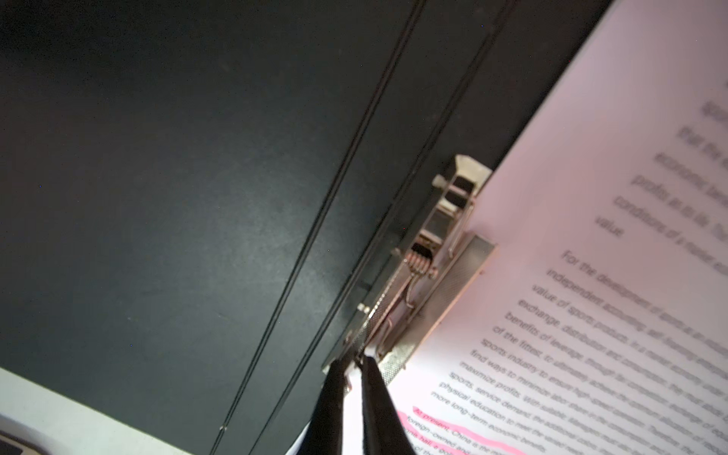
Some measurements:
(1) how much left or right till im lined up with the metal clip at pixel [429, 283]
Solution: Best guess: 1.1 inches to the right.
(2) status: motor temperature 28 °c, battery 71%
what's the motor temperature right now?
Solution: 28 °c
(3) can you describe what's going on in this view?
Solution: a dark folder-like surface lies open with a shiny metal clip along its crease, next to a sheet of printed english text. part of the text near the bottom is marked in pink, and the dark tips of what looks like a gripper reach in from the bottom edge near the clip.
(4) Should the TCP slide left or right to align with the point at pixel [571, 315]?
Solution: The answer is right.
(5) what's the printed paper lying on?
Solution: it's lying on the dark inside of what looks like a folder, next to the metal clip.
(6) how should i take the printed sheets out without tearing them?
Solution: open the metal clip fully first, then slide the sheets out gently instead of tugging on them.
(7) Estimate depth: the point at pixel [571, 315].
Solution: It's about 3.5 inches away.
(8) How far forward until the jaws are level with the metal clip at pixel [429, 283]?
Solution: 0.4 inches in the pointing direction.
